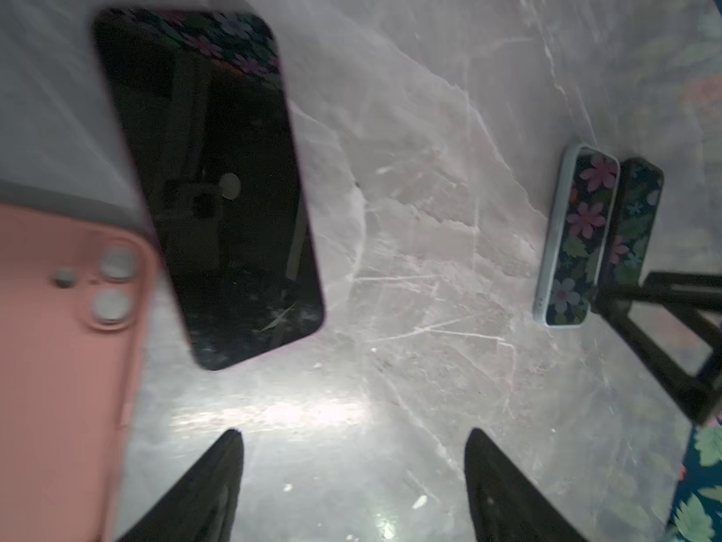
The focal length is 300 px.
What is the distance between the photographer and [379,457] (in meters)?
0.215

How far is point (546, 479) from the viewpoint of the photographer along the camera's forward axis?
0.331m

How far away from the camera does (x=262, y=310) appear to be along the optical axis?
156mm

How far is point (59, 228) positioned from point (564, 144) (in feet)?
1.121

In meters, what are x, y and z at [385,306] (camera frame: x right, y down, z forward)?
(0.015, 0.022, 0.199)

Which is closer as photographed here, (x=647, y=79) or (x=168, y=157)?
(x=168, y=157)

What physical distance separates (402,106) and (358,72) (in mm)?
32

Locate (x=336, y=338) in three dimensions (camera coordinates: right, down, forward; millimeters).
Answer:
(-15, 39, 186)

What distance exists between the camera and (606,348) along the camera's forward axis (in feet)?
1.161

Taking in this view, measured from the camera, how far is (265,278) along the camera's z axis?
0.155 metres

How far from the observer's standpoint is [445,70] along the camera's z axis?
7.70 inches

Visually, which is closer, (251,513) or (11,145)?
(11,145)

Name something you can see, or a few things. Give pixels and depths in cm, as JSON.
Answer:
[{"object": "pink case", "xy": [25, 351], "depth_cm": 11.9}]

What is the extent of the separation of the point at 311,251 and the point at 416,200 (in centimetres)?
7.9

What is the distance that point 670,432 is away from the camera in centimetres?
49.9

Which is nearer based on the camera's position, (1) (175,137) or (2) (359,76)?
(1) (175,137)

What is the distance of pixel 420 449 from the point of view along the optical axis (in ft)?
0.765

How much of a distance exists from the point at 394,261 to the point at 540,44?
197 millimetres
